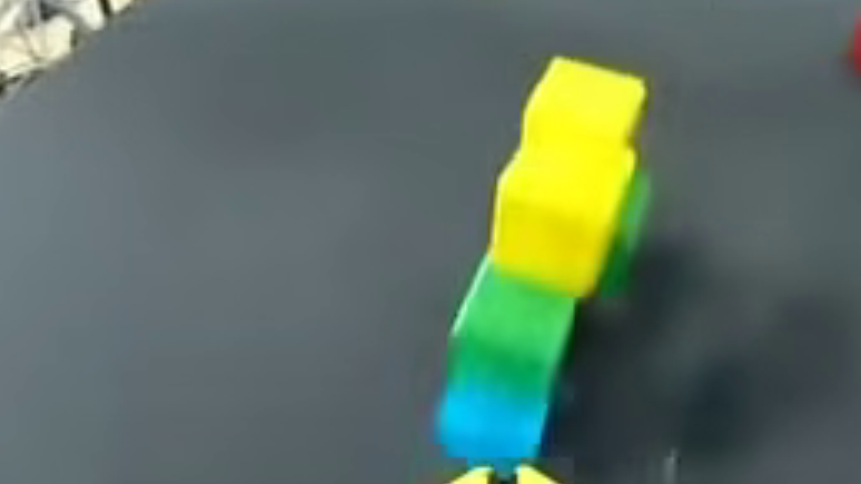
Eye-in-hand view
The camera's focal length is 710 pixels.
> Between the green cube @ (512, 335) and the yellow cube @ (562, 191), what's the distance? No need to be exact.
41 millimetres
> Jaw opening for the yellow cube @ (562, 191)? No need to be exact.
31 millimetres
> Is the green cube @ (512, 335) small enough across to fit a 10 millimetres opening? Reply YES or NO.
NO
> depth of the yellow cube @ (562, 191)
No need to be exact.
181 millimetres
